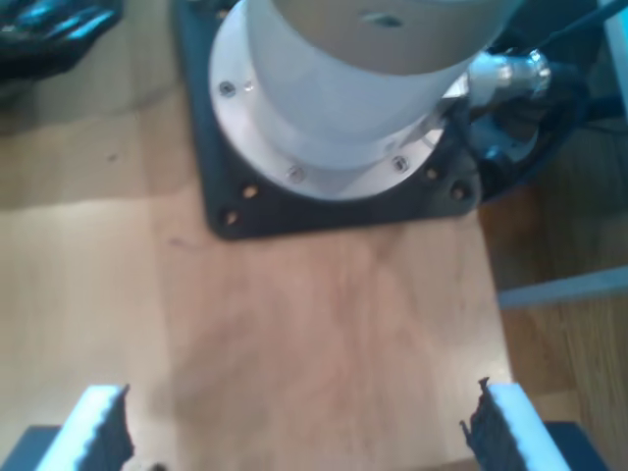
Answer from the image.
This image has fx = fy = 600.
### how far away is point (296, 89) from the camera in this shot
Roughly 0.217 metres.

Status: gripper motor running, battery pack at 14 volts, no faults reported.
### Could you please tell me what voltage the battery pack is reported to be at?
The battery pack is reported to be at 14 volts.

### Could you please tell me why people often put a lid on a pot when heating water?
A lid keeps the heat in, so the water boils sooner.

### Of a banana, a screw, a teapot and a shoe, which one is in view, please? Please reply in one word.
Screw

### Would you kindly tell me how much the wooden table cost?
I can't tell from the photo.

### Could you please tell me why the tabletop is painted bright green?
It isn't green; it's light brown wood.

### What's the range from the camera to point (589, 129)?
Roughly 1.201 metres.

